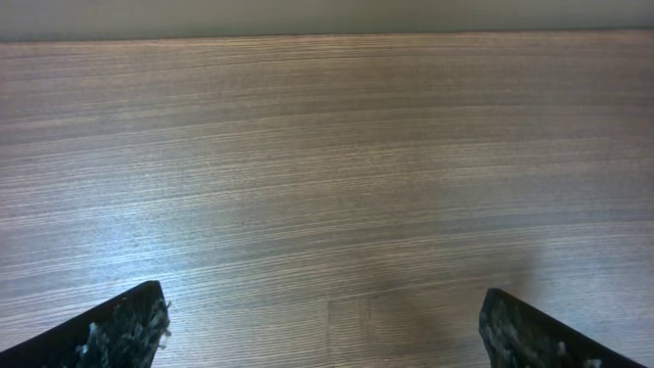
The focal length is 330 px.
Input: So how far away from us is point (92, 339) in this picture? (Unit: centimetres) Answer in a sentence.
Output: The camera is 6.6 cm from point (92, 339).
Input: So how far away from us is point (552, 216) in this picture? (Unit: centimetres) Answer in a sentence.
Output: The camera is 33.1 cm from point (552, 216).
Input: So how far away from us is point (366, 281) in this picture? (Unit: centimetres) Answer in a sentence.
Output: The camera is 30.2 cm from point (366, 281).
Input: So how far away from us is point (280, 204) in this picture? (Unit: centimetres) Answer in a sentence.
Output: The camera is 31.7 cm from point (280, 204).
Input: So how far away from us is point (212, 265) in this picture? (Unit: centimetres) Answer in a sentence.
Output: The camera is 29.7 cm from point (212, 265).
